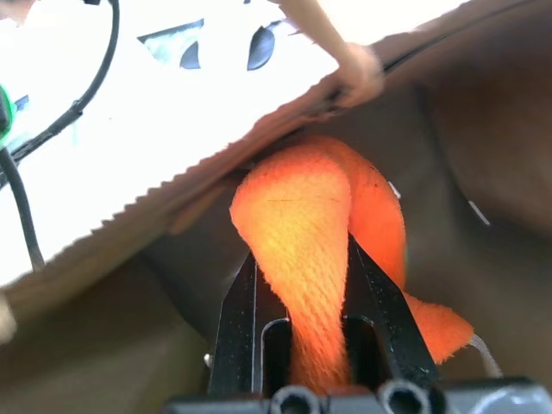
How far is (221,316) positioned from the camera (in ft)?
0.204

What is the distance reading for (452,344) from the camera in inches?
3.03

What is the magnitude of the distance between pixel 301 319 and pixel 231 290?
15 mm

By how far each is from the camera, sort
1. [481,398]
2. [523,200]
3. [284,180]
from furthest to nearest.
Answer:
[523,200] > [284,180] > [481,398]

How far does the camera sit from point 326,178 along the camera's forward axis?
6.7cm

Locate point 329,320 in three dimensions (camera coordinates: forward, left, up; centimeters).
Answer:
(6.1, -1.0, -2.0)

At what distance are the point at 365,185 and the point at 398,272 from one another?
2.8 cm

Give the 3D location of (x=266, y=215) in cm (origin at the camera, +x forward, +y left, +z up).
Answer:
(6.5, 0.1, -0.1)

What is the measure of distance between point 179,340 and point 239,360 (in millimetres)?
73

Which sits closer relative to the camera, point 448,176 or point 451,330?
point 451,330

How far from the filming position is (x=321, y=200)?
2.56 inches

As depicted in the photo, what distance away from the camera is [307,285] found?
62mm

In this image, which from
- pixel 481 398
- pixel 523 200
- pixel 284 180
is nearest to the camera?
pixel 481 398

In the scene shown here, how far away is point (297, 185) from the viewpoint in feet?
0.218

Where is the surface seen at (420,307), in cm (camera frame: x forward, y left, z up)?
(8.5, -3.8, -2.5)

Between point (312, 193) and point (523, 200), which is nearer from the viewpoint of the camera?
point (312, 193)

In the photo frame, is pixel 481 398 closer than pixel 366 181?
Yes

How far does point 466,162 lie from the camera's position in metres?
0.148

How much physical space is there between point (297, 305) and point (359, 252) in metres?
0.024

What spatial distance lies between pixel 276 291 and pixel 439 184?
122 millimetres

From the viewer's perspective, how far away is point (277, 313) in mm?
62

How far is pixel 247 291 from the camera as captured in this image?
0.065 meters
